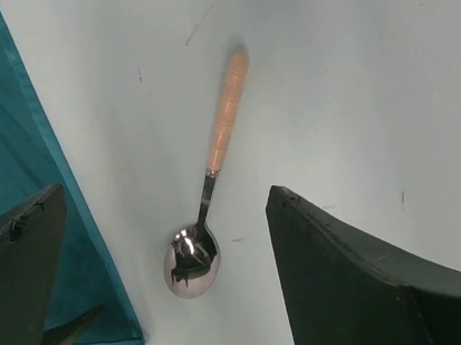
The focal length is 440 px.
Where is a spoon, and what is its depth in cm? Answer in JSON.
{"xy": [192, 257], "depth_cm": 28.7}
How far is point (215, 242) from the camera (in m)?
0.294
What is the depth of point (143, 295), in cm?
32.9
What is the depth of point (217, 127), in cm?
27.2
